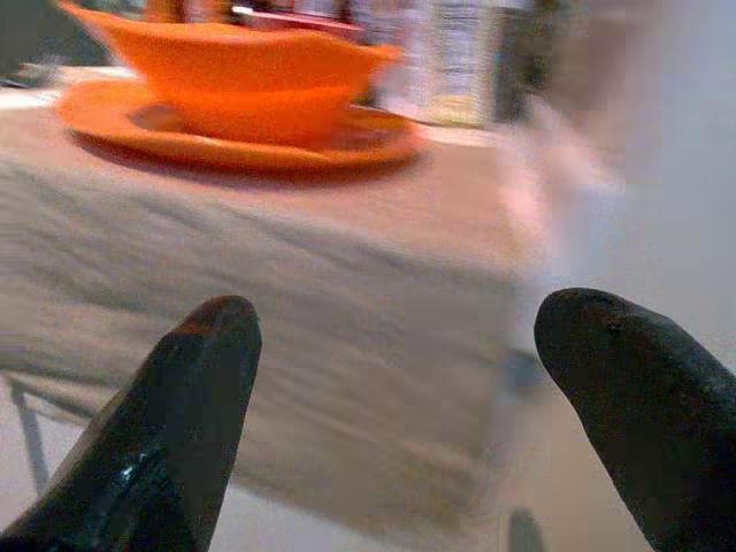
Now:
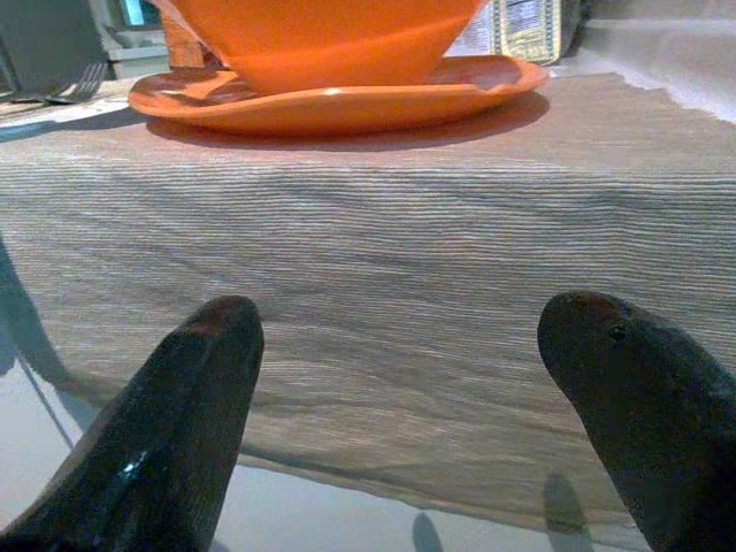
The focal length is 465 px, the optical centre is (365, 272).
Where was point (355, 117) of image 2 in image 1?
[220, 160]
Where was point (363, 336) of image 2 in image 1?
hidden
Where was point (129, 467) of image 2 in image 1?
on the gripper
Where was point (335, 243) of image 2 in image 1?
[185, 257]
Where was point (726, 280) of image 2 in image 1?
[458, 333]
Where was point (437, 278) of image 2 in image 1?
[261, 298]
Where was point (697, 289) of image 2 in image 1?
[440, 337]
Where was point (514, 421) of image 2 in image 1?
[323, 426]
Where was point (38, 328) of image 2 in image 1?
out of view
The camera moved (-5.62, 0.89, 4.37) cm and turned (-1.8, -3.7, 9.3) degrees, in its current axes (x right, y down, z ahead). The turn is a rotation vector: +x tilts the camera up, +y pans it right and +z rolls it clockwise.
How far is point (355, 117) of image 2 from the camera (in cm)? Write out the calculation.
In image 1: (220, 160)
Lens distortion: small
With the camera's turn undone = (220, 160) rotated by (1.8, 3.7, -9.3) degrees = (234, 169)
Parallax in x = 234 − 355 = -121 px
Pixels from centre = 234 − 365 = -131 px
Depth = (focal length × move right − pixels from centre × move ahead) ÷ parallax = (465 × (-5.62) − (-131) × 4.37) ÷ (-121) = (-2613.3 − (-572.47)) ÷ (-121) = -2040.83 ÷ (-121) = 16.9 cm
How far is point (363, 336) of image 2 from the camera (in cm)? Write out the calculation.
In image 1: hidden, so can't triangulate
Depth by eye ≈ 18.9 cm
